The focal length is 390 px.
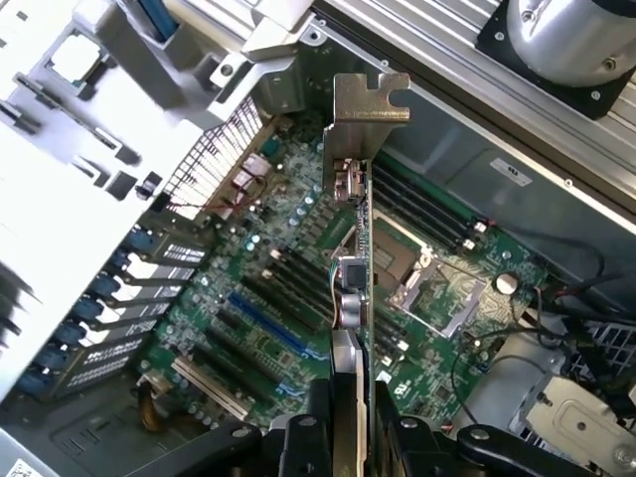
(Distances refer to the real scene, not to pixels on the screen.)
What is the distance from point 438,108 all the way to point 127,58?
27.0cm

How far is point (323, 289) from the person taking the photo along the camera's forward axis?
384 mm

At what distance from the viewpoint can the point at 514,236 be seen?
375mm

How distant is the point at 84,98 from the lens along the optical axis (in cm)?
43.3

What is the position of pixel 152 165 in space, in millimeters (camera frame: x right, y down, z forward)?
(-106, -50, 251)

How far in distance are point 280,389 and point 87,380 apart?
6.45 inches

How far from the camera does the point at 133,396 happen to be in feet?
1.180

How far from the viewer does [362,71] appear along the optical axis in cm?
26.9

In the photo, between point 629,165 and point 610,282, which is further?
point 629,165

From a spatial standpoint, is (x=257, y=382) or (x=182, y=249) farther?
(x=257, y=382)

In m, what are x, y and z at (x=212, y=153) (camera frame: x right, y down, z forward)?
(-0.082, -0.070, 0.306)

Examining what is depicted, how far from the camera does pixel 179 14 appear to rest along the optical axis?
0.448 m

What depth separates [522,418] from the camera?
296 millimetres

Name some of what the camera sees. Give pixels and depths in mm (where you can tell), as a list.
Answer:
- green motherboard (289, 299): 386 mm
- gpu (353, 288)
- CPU socket (437, 288): 381 mm

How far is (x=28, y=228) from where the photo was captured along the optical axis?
0.426 m

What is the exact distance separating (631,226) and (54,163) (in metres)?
0.531

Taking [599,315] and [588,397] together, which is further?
[599,315]

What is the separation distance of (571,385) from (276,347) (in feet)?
0.817
